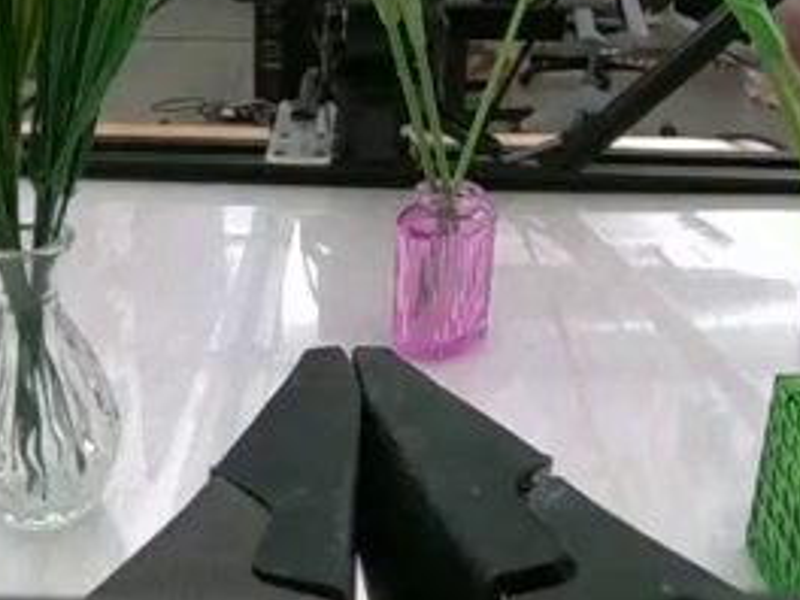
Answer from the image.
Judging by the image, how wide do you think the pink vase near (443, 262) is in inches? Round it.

2 in

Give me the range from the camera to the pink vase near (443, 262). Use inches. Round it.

19 in

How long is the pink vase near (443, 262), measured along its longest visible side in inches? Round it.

3 in

